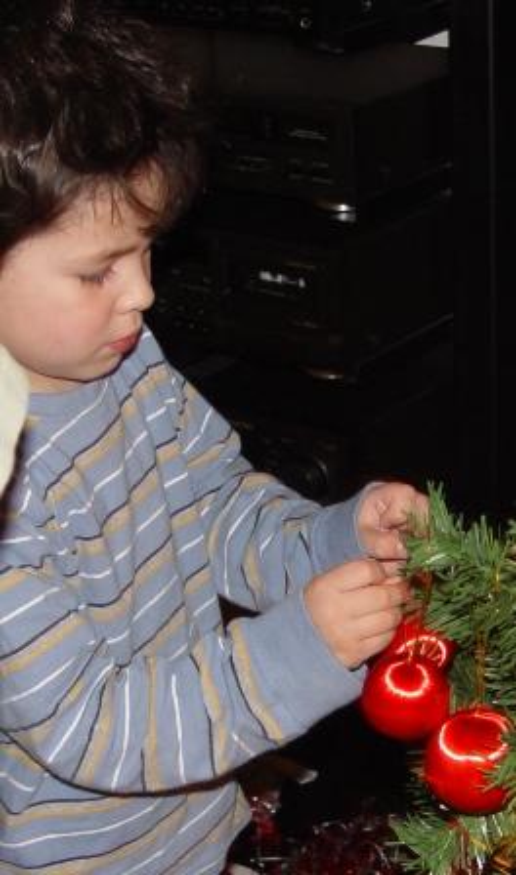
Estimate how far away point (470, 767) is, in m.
1.626
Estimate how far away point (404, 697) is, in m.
1.665
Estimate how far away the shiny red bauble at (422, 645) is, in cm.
170.5
